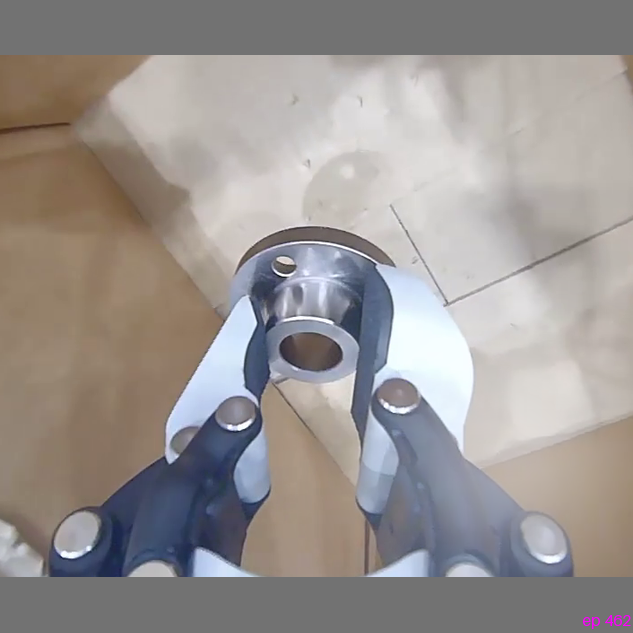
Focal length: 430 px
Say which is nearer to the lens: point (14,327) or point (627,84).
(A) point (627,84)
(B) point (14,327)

(B) point (14,327)

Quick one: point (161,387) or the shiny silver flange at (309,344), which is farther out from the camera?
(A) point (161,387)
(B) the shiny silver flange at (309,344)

(A) point (161,387)

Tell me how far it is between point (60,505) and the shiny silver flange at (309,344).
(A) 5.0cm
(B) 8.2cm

(B) 8.2cm

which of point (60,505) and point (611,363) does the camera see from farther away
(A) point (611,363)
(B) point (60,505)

(A) point (611,363)

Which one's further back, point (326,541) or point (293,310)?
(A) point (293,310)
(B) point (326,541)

(B) point (326,541)

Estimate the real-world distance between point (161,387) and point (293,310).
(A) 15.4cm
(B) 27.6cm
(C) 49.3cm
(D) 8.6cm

(D) 8.6cm

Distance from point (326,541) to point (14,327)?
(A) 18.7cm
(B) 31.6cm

(A) 18.7cm

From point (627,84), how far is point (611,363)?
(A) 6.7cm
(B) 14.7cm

(B) 14.7cm

